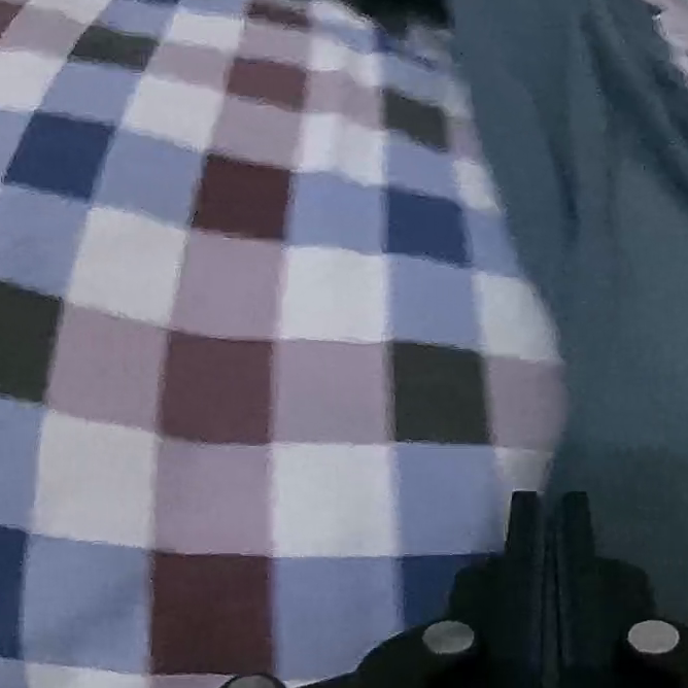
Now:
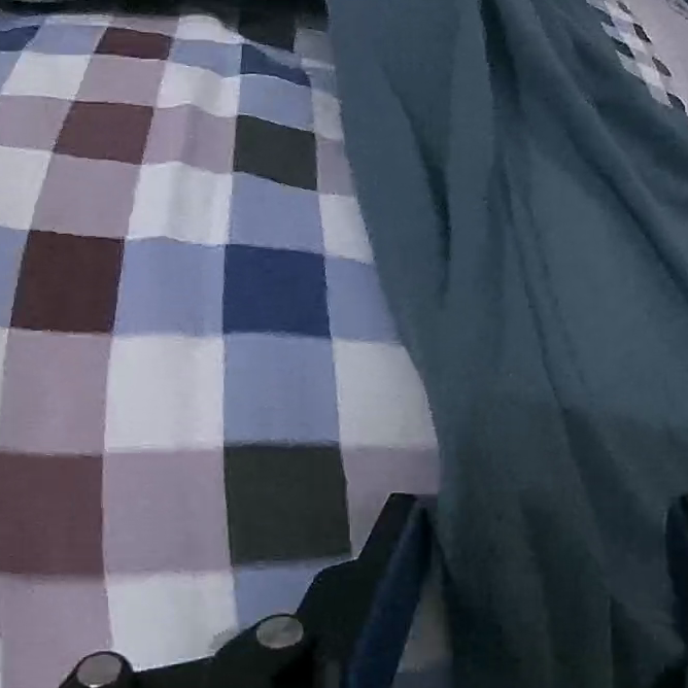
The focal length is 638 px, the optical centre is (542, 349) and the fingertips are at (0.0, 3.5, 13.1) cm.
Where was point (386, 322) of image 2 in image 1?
[518, 264]
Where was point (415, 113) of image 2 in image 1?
[535, 102]
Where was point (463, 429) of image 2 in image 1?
[586, 357]
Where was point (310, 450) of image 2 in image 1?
[460, 353]
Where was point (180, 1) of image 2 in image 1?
out of view
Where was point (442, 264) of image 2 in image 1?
[567, 221]
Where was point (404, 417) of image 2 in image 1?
[536, 338]
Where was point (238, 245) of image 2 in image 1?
[393, 188]
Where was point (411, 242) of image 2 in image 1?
[538, 203]
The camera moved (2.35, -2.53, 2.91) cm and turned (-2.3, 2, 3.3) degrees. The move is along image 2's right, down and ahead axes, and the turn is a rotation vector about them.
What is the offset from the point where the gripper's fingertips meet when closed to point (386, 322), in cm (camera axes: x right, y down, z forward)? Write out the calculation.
Match in image 1: (518, 264)
Lens distortion: small
Without the rotation = (518, 264) rotated by (2.3, -2, -3.3) degrees = (490, 240)
Shift in x = 490 - 386 = 104 px
Pixels from centre = 490 - 542 = -52 px
Depth = (focal length · move right - pixels from centre · move ahead) / shift = (638 · 2.35 - (-52) · 2.91) / 104 = (1499.3 - (-151.32)) / 104 = 1650.62 / 104 = 15.9 cm
Right of the camera = (x - centre x) · depth / focal length = (386 - 542) · 15.9 / 638 = -3.9 cm
Down from the camera = (y - centre y) · depth / focal length = (322 - 349) · 15.9 / 638 = -0.7 cm
From the fingertips = (right, down, depth) - fingertips = (-3.9, -0.7, 15.9) - (0.0, 3.5, 13.1) = (-3.9, -4.2, 2.8) cm
Between the fingers? no
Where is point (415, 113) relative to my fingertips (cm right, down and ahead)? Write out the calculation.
Match in image 1: (535, 102)
Lens distortion: too large to triangulate
Estimated depth ≈ 19.9 cm
Right of the camera ≈ -4.2 cm
Down from the camera ≈ -7.9 cm
From the fingertips = (right, down, depth) - fingertips = (-4.2, -7.9, 19.9) - (0.0, 3.5, 13.1) = (-4.2, -11.4, 6.8) cm
Between the fingers? no
